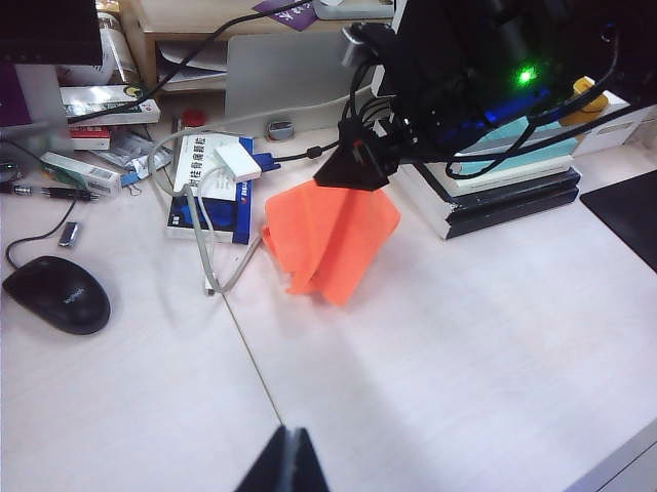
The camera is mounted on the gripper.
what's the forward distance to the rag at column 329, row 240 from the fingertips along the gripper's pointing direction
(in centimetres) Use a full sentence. Counting only the direction the gripper points, the rag at column 329, row 240 is ahead of the jaw tips by 40.5 cm.
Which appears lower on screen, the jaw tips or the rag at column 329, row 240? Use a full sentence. The jaw tips are lower in the picture.
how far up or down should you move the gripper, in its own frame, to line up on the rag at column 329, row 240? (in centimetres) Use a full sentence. In gripper coordinates, the vertical correction needed to align with the rag at column 329, row 240 is 17.2 cm down.
